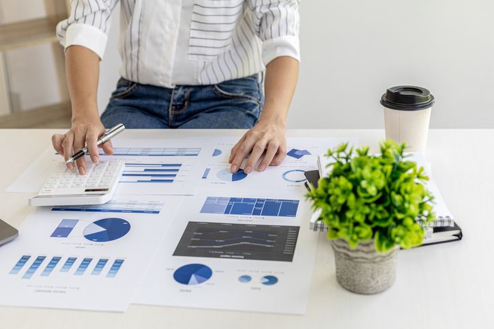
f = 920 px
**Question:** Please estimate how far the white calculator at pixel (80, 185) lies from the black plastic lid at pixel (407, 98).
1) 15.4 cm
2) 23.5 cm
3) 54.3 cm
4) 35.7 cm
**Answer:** 3)

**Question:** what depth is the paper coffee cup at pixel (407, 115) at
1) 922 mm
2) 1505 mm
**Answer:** 2)

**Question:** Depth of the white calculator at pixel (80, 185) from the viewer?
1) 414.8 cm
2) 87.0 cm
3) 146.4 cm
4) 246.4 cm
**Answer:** 3)

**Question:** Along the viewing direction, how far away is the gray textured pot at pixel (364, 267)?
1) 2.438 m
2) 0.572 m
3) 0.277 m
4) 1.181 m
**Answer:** 4)

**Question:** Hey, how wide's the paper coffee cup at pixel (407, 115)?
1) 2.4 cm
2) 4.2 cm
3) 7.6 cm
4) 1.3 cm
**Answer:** 3)

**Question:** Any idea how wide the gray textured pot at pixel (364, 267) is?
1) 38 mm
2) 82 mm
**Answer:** 2)

